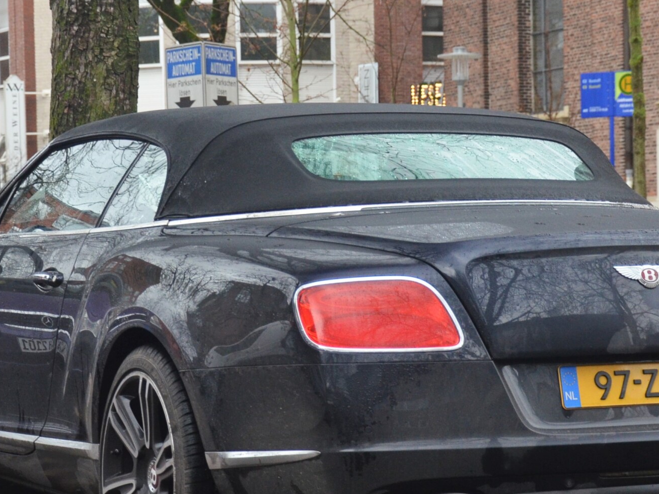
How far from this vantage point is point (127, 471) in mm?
5091

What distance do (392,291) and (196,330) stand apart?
2.05ft

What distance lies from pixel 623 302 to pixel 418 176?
1.14m

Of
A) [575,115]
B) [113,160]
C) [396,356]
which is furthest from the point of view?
[575,115]

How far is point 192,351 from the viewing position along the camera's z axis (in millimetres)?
4620

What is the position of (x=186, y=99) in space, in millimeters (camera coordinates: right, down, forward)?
(-1326, -1365, 15921)

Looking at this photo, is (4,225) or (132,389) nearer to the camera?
(132,389)

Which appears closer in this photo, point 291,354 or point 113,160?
point 291,354

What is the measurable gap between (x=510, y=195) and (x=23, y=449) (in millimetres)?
1887

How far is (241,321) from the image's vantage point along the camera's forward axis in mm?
4467

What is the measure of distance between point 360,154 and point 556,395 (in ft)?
4.51

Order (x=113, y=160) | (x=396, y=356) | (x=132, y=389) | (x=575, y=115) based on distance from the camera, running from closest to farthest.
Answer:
(x=396, y=356)
(x=132, y=389)
(x=113, y=160)
(x=575, y=115)

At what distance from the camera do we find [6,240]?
638 centimetres

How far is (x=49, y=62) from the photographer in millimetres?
51531

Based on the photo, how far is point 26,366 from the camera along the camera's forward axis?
5.82m

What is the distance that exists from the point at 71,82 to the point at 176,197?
561 centimetres

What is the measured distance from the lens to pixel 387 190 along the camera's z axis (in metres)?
5.24

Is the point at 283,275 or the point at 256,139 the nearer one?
the point at 283,275

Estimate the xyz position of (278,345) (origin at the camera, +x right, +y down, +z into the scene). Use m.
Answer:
(-0.13, 0.25, 4.33)

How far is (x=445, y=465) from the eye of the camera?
4.21 meters

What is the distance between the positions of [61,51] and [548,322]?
704 centimetres

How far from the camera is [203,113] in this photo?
5.68 metres

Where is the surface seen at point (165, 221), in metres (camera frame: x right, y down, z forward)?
(-0.51, -0.08, 5.30)
